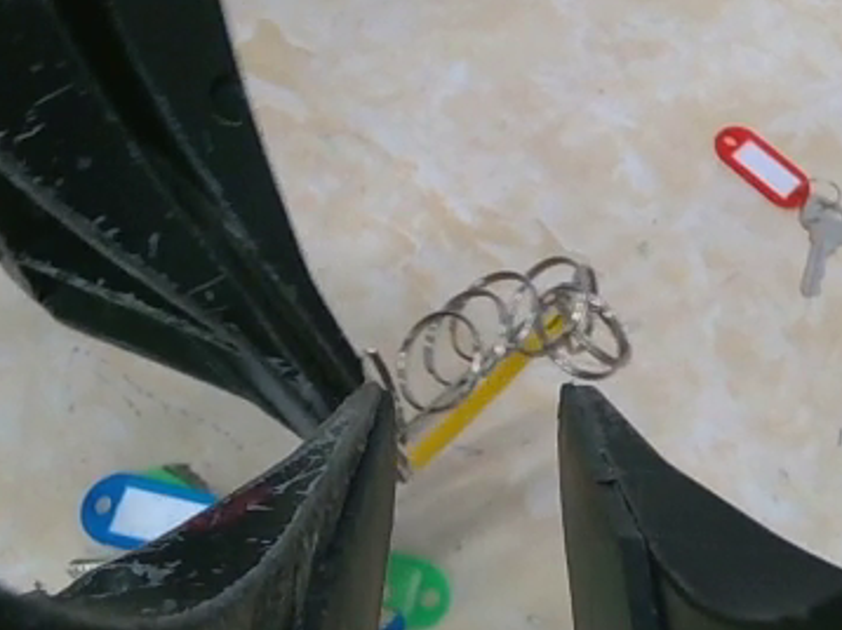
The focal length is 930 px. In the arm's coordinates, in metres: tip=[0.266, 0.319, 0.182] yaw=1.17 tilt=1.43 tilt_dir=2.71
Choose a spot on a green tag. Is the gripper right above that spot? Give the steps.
Green tag: at (415, 584)
Where the gripper would land: (382, 615)
Offset right in the image ~ 0.010 m
Offset up in the image ~ 0.010 m
Image right, in the arm's axes = (cos(yaw), sin(yaw)) = (cos(1.17), sin(1.17)) = (0.390, 0.921)
Image up, in the arm's axes = (-sin(yaw), cos(yaw)) = (-0.921, 0.390)
Move = offset right * image right + offset up * image up = 0.010 * (0.390, 0.921) + 0.010 * (-0.921, 0.390) = (-0.005, 0.013) m
Target = tip + move = (0.266, 0.319) + (-0.005, 0.013) = (0.261, 0.332) m
Distance to move = sqrt((-0.005)**2 + 0.013**2) = 0.014 m
Lined up (within 0.02 m)? 0.014 < 0.02, so yes
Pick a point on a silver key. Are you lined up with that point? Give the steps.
Silver key: at (831, 222)
Where the gripper would land: (382, 615)
Offset right in the image ~ 0.185 m
Offset up in the image ~ 0.169 m
Image right, in the arm's axes = (cos(yaw), sin(yaw)) = (cos(1.17), sin(1.17)) = (0.390, 0.921)
Image up, in the arm's axes = (-sin(yaw), cos(yaw)) = (-0.921, 0.390)
Move = offset right * image right + offset up * image up = 0.185 * (0.390, 0.921) + 0.169 * (-0.921, 0.390) = (-0.083, 0.236) m
Target = tip + move = (0.266, 0.319) + (-0.083, 0.236) = (0.183, 0.555) m
Distance to move = sqrt((-0.083)**2 + 0.236**2) = 0.250 m
Lined up (within 0.02 m)? 0.250 >= 0.02, so no
